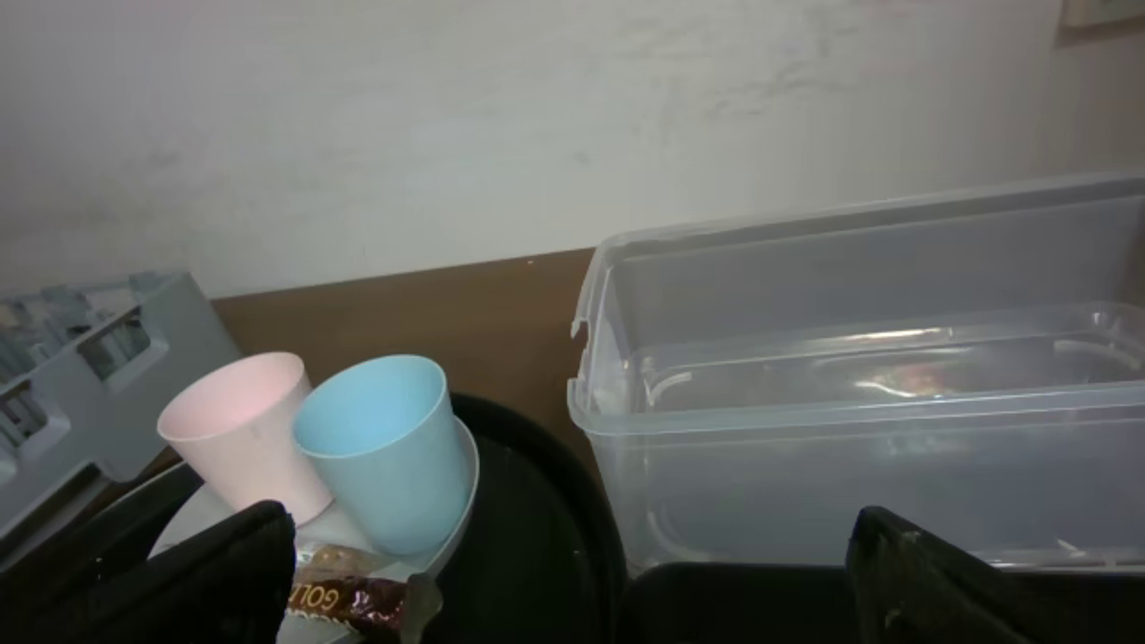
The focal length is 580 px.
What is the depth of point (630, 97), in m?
0.55
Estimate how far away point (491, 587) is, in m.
0.28
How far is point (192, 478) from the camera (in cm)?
39.0
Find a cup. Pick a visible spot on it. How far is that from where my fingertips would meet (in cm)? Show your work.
Where the fingertips would meet: at (566, 533), depth ~ 9.5 cm
Cup: at (376, 426), depth ~ 31.9 cm
Forward = object depth - fingertip depth = 31.9 - 9.5 = 22.4 cm
Right of the fingertips ~ -10.5 cm
Down from the fingertips ~ 2.4 cm
Distance = sqrt(forward**2 + right**2 + down**2) = sqrt(22.4**2 + (-10.5)**2 + 2.4**2) = 24.9 cm
